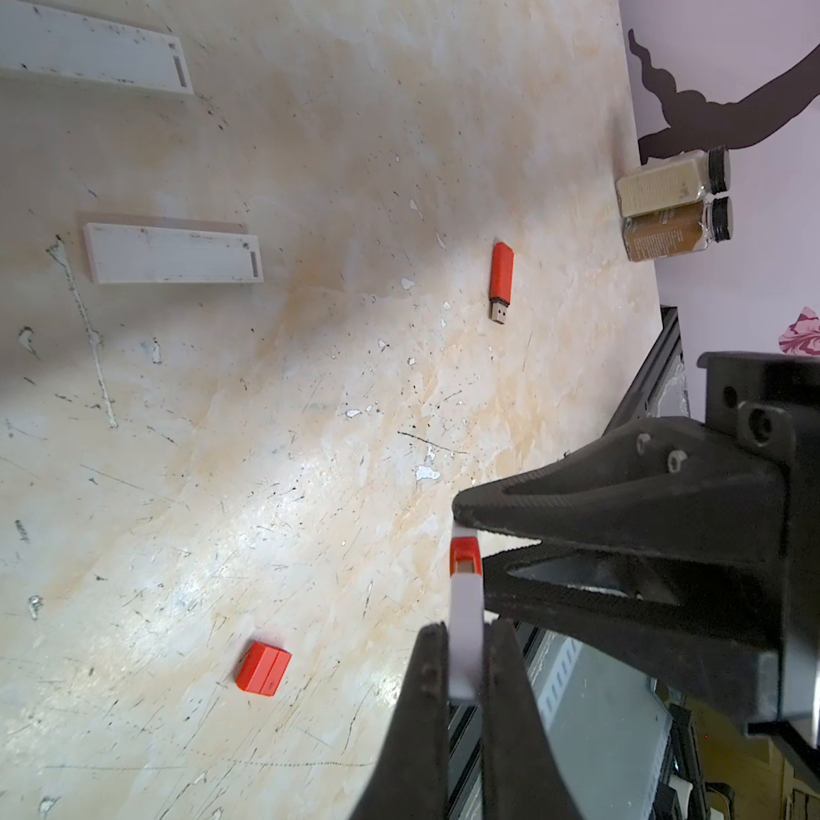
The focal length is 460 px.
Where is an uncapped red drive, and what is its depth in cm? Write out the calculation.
Location: (500, 279)
Endpoints: (497, 322), (504, 243)
Size in the image = sqrt((504 - 497)^2 + (322 - 243)^2) = 79 px
Real size: about 5.4 cm
Depth = focal length * real size / size in the image = 460 * 5.4 / 79 = 31.4 cm
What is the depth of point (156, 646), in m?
0.16
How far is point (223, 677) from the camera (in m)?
0.18
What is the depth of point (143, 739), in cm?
16.2
